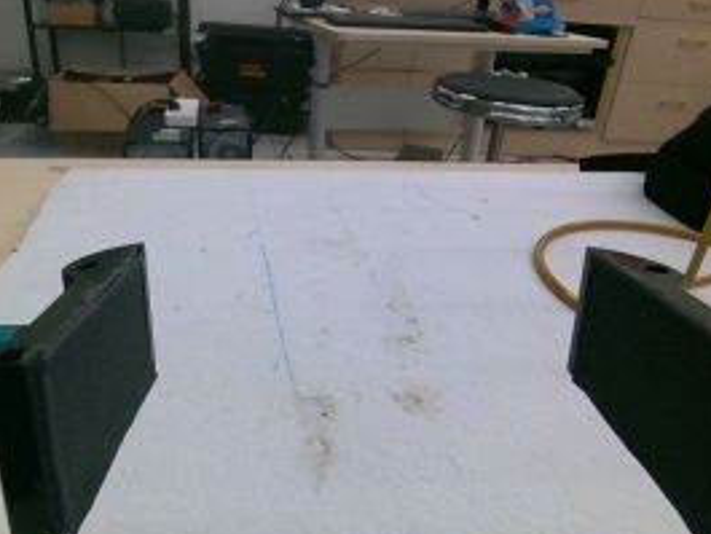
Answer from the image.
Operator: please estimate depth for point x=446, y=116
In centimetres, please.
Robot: 273.4 cm
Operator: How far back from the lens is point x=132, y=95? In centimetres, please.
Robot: 232.9 cm
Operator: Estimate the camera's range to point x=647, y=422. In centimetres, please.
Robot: 9.2 cm
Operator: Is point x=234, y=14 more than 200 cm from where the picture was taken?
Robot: yep
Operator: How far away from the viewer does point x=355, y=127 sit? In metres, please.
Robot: 2.689 m
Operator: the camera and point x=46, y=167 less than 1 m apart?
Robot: yep
